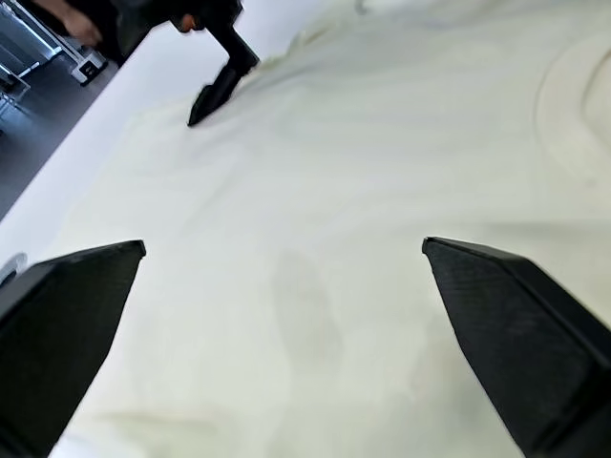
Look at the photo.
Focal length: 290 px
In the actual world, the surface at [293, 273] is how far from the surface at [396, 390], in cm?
That's roughly 8.3 centimeters.
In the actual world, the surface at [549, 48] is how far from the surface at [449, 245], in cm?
That's roughly 19.5 centimeters.
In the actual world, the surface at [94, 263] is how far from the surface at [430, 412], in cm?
That's roughly 13.5 centimeters.
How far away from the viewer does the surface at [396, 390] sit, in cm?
The depth is 12.9 centimeters.
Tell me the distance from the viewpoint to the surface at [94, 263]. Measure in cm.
It's 7.5 centimeters away.
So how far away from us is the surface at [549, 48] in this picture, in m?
0.183 meters, roughly.
